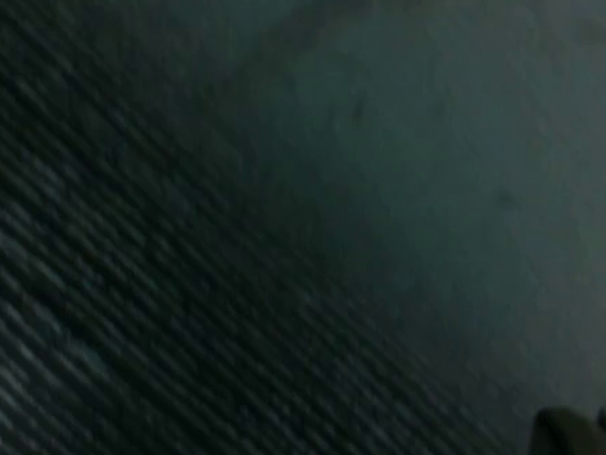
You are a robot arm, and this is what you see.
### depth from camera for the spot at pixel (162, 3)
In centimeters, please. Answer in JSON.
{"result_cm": 25.7}

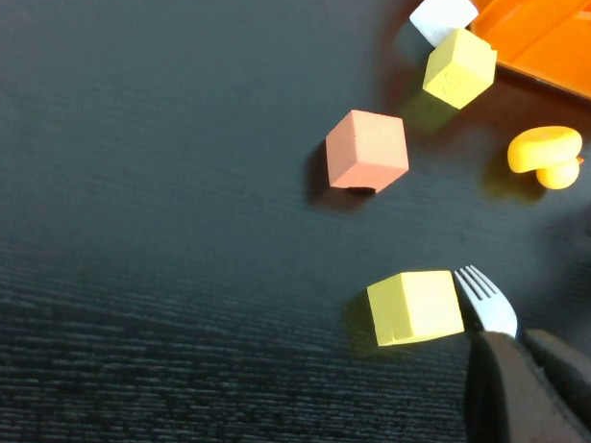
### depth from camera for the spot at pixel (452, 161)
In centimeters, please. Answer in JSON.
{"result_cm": 42.8}

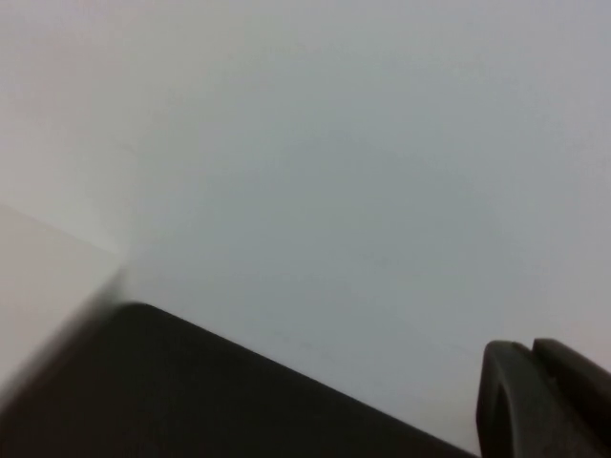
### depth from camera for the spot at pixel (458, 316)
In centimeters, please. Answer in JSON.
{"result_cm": 57.3}

